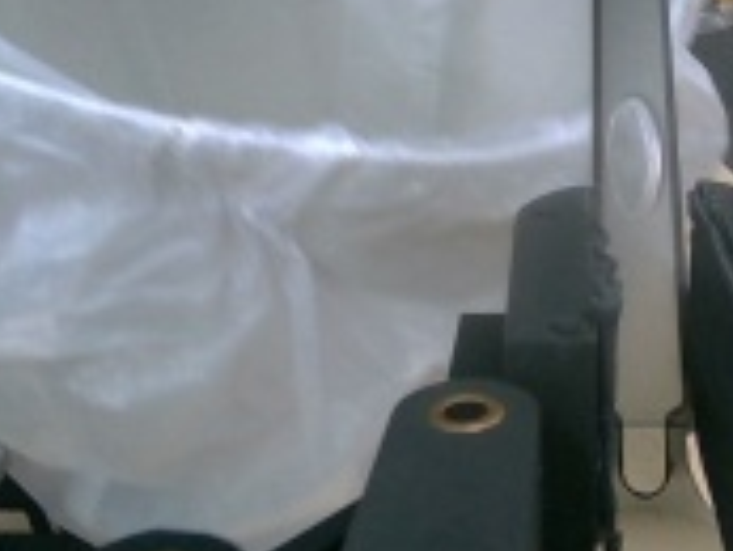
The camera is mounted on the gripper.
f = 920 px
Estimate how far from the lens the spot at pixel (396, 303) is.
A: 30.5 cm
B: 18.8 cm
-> B
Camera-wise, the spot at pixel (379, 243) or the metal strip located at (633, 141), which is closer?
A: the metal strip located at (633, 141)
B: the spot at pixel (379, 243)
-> A
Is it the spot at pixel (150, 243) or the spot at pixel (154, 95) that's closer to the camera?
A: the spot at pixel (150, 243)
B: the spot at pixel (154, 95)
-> A
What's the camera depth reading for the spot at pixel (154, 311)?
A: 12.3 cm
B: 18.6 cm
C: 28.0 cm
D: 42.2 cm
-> B
